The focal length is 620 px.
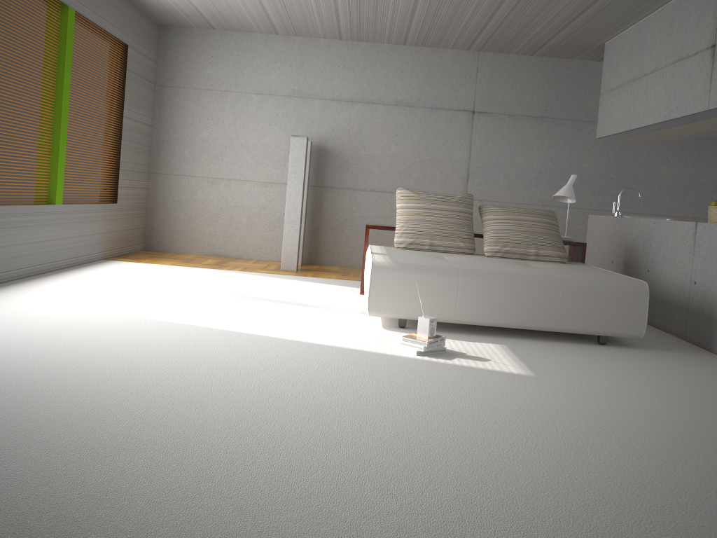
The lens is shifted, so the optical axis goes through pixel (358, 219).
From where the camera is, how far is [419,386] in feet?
10.9

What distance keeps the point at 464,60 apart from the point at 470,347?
530cm

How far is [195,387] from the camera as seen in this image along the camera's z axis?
2.98 metres

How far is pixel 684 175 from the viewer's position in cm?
863

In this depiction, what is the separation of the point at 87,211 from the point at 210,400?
467cm

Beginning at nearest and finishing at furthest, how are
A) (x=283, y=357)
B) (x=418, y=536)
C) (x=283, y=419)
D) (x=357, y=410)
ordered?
(x=418, y=536) < (x=283, y=419) < (x=357, y=410) < (x=283, y=357)

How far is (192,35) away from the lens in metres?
8.60

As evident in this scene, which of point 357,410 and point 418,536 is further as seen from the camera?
point 357,410

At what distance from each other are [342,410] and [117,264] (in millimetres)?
4986

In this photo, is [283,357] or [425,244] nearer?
[283,357]

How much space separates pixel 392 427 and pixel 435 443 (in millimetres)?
217

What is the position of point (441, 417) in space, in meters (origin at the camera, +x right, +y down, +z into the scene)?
(0.38, 0.91, 2.85)

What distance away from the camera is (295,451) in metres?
2.34

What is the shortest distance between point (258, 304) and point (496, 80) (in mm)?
5070

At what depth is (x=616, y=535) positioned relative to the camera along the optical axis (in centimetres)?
192

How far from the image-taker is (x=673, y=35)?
595cm

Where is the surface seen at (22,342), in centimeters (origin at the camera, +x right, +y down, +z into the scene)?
(-191, 70, 351)

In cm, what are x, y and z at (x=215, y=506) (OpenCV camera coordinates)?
(-44, 88, 189)

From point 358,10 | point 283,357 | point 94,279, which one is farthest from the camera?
point 358,10

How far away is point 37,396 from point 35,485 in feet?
2.80

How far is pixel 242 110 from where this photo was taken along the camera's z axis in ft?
28.3

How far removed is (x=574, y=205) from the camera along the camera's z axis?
8650mm

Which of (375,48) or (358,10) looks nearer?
(358,10)
